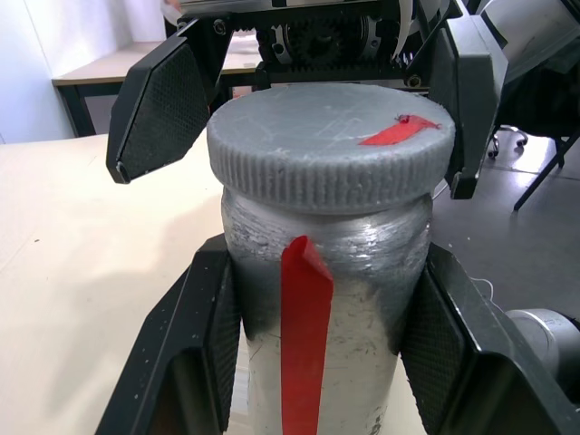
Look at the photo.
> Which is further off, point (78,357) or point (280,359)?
point (78,357)
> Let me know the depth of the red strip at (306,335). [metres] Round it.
0.07
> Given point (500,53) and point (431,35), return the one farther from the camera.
point (431,35)
